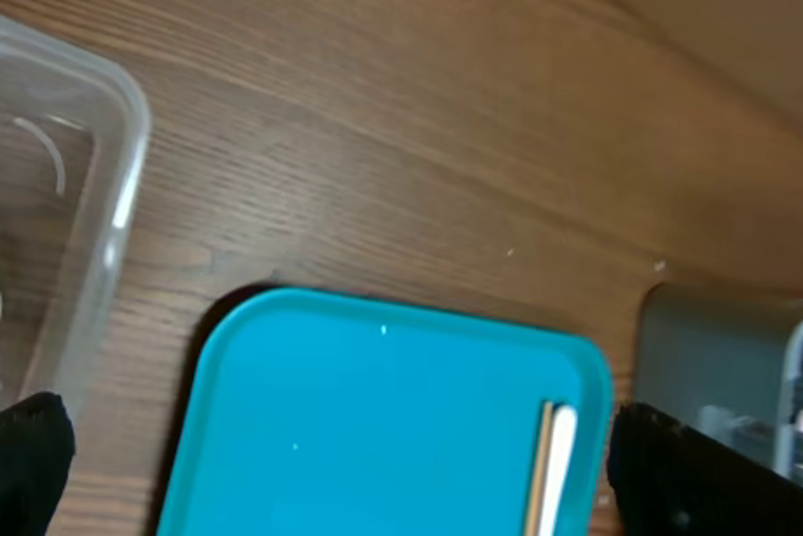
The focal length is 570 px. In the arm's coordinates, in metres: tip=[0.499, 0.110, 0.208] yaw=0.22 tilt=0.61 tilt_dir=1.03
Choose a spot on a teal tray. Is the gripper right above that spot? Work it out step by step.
Teal tray: at (365, 411)
Going straight down, the gripper lands at: (158, 276)
Error right in the image ≈ 0.119 m
Error up in the image ≈ -0.086 m
Image right, in the arm's axes = (cos(yaw), sin(yaw)) = (cos(0.22), sin(0.22)) = (0.976, 0.218)
Image up, in the arm's axes = (-sin(yaw), cos(yaw)) = (-0.218, 0.976)
Move = error right · image right + error up · image up = 0.119 · (0.976, 0.218) + (-0.086) · (-0.218, 0.976) = (0.135, -0.058) m
Target = tip + move = (0.499, 0.110) + (0.135, -0.058) = (0.634, 0.052) m
Length of the move = √(0.135² + (-0.058)²) = 0.147 m
Lined up (within 0.02 m)? 0.147 ≥ 0.02, so no
